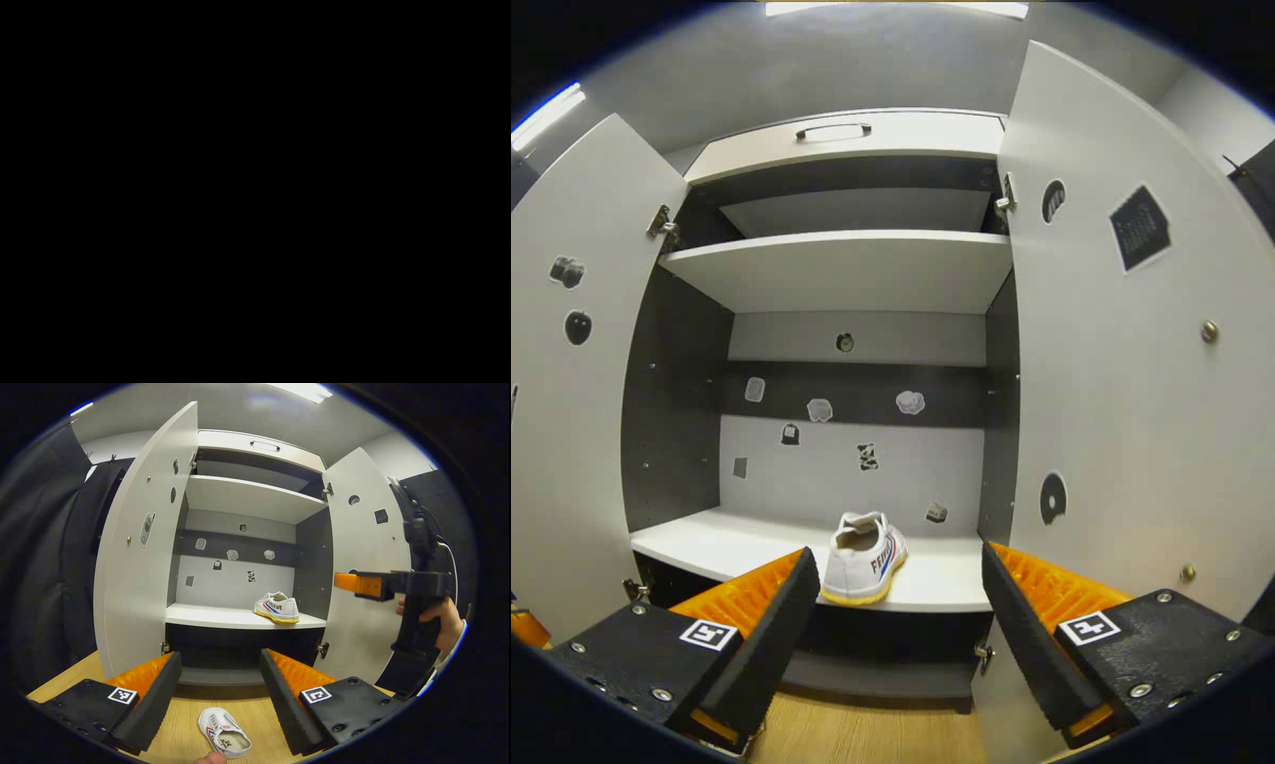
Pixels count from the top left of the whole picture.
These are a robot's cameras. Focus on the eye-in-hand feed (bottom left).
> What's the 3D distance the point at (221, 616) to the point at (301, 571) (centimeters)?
42.6 centimeters or so.
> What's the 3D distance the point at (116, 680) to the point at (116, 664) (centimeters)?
9.2 centimeters or so.
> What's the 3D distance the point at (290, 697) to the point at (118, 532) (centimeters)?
21.1 centimeters or so.
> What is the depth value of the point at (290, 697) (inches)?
2.8 inches or so.
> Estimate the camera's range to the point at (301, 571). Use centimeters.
73.9 centimeters or so.
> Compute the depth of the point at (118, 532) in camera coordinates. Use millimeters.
Estimated at 124 millimeters.
